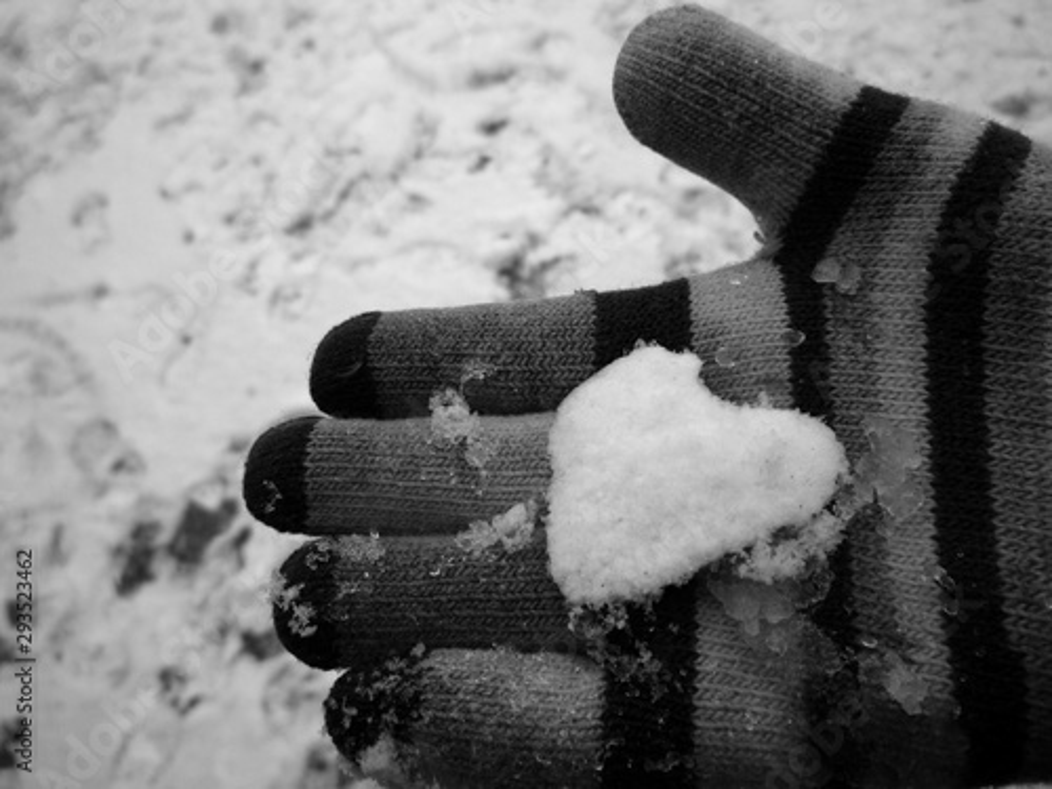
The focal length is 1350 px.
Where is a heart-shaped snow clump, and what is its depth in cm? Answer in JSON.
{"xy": [672, 476], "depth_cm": 20.9}
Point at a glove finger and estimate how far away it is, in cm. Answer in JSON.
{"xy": [552, 346], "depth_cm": 22.5}
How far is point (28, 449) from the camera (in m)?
0.300
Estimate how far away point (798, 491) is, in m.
0.205
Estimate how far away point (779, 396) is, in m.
0.215
